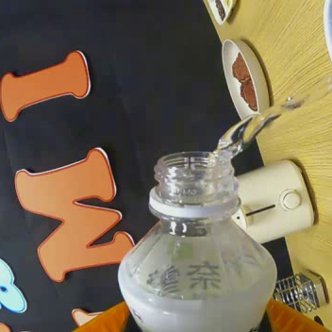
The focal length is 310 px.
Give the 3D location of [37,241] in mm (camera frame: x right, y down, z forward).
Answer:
(-364, 239, 790)

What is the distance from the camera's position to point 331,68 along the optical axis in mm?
271

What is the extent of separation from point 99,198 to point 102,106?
26.6cm

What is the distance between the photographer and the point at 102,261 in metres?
0.763

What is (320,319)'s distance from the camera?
1.557 ft

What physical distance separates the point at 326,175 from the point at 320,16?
0.223 m

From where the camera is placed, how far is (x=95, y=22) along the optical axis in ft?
2.577

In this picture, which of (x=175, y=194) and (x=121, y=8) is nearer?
(x=175, y=194)

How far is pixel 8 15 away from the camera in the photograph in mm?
821

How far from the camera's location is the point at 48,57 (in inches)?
31.49

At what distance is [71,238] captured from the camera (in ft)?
2.530

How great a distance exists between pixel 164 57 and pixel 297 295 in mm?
696

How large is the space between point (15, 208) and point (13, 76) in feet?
1.441

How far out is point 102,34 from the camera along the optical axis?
78.2 cm

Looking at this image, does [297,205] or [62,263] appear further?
[62,263]

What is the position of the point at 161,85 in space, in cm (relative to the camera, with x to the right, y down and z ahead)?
(-1.6, -23.3, 75.7)

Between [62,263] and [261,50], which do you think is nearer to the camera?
[261,50]

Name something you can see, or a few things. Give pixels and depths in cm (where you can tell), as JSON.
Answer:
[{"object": "thin clear stream", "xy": [305, 97]}, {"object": "bottle", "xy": [197, 309], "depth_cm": 9.0}]
